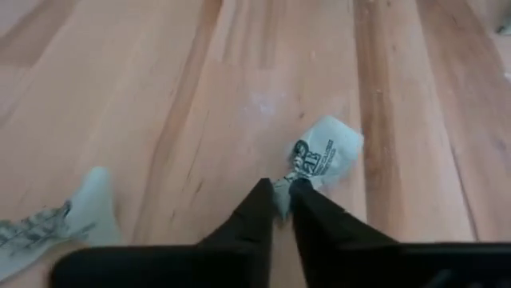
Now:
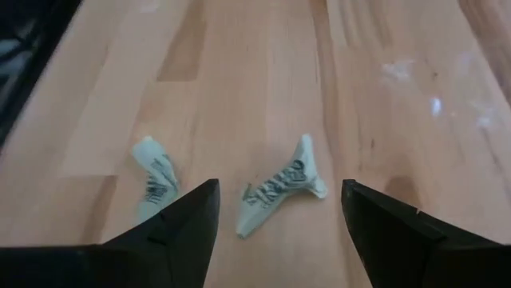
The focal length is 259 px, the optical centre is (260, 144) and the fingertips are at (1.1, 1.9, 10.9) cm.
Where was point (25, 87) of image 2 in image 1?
out of view
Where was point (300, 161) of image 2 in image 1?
[70, 202]
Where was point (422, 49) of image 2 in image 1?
[301, 83]
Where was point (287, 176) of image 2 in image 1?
[44, 221]
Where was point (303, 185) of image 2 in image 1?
[67, 234]
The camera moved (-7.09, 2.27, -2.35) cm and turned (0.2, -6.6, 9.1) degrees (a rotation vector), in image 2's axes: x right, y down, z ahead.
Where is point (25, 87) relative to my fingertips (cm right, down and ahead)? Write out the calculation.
Same point in image 1: out of view, so can't triangulate
Estimated depth: about 19.8 cm
Right of the camera: about -18.2 cm
Down from the camera: about -4.4 cm
Offset = (right, down, depth) - fingertips = (-18.2, -4.4, 19.8) - (1.1, 1.9, 10.9) = (-19.3, -6.3, 8.9) cm
Between the fingers? no
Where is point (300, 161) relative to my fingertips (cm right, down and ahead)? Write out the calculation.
Same point in image 1: (70, 202)
Lens distortion: small
Corrected for the turn = (70, 202) rotated by (-0.2, 6.6, -9.1) degrees = (123, 224)
Parallax in x = 123 - 300 = -177 px
Pixels from centre = 123 - 260 = -137 px
Depth = (focal length * move right - pixels from centre * move ahead) / parallax = (259 * (-7.09) - (-137) * (-2.35)) / (-177) = (-1836.31 - 321.95) / (-177) = -2158.26 / (-177) = 12.2 cm
Right of the camera = (x - centre x) * depth / focal length = (300 - 260) * 12.2 / 259 = 1.9 cm
Down from the camera = (y - centre y) * depth / focal length = (161 - 144) * 12.2 / 259 = 0.8 cm
Offset = (right, down, depth) - fingertips = (1.9, 0.8, 12.2) - (1.1, 1.9, 10.9) = (0.8, -1.1, 1.3) cm
Between the fingers? no
